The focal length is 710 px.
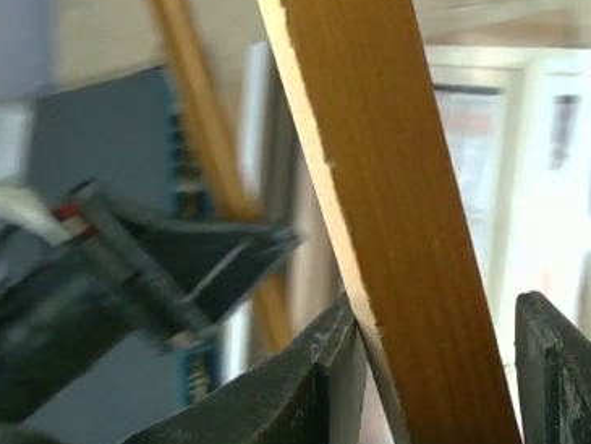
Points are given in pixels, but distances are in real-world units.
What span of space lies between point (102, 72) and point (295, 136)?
275 millimetres

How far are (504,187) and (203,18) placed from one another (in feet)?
1.070

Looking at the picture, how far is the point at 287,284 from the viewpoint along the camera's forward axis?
557mm

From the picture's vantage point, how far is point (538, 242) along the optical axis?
402 millimetres

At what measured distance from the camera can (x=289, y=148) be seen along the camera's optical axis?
555 mm

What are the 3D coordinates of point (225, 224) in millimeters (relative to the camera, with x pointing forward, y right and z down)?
(414, -37, 2)

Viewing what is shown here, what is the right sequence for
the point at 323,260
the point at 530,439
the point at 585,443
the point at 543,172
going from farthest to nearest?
the point at 323,260 > the point at 543,172 > the point at 530,439 > the point at 585,443

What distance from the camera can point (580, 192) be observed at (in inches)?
15.08

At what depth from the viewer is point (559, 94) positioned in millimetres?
390

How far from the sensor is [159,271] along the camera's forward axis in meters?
0.395

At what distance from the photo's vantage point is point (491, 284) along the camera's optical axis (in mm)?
427

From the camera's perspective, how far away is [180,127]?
0.604 meters

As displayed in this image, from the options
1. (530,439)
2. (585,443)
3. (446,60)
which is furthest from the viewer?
(446,60)

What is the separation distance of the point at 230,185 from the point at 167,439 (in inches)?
14.13

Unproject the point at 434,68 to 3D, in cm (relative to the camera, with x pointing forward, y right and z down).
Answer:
(45.2, 9.1, -10.0)

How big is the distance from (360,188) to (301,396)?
0.122 feet

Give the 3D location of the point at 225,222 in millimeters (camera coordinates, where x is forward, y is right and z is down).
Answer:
(416, -37, 1)

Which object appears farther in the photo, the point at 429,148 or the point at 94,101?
the point at 94,101

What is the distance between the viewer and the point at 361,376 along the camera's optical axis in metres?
0.129

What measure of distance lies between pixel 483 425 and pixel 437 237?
0.035 m

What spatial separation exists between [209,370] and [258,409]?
0.544 m

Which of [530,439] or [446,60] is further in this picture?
[446,60]

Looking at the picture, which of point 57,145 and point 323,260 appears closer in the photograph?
point 323,260
